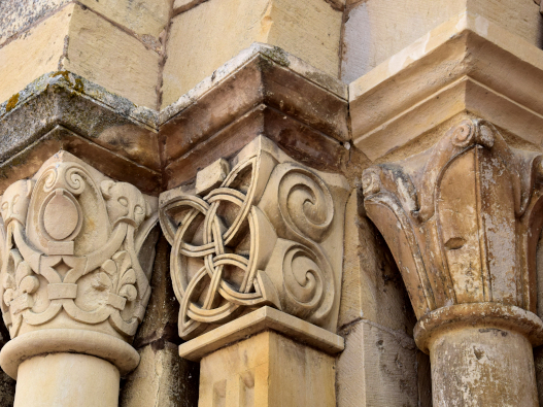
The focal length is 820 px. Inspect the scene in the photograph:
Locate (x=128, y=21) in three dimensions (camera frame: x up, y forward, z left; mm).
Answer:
(560, 2515, 440)

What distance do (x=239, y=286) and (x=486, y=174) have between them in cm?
65

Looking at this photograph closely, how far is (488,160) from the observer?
197cm

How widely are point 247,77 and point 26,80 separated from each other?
0.76 meters

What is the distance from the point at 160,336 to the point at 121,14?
100 cm

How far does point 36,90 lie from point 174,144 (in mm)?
399

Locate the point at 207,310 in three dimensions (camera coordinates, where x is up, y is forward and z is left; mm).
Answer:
(-268, 2045, 160)

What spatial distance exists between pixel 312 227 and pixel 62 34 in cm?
93

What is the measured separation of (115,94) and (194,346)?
2.40ft

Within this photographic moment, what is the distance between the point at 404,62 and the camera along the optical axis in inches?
80.9

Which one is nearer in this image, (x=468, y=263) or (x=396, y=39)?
(x=468, y=263)

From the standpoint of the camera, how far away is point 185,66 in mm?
2464

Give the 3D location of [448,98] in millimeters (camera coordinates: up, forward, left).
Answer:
(260, 2042, -438)

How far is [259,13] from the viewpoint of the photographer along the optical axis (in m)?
2.27

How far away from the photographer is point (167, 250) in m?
2.35

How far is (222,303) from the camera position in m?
2.05

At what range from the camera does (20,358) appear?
6.86 ft

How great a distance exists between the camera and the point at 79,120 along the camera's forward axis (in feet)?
7.15

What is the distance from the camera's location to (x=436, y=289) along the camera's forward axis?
1.96m

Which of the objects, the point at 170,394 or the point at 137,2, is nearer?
the point at 170,394
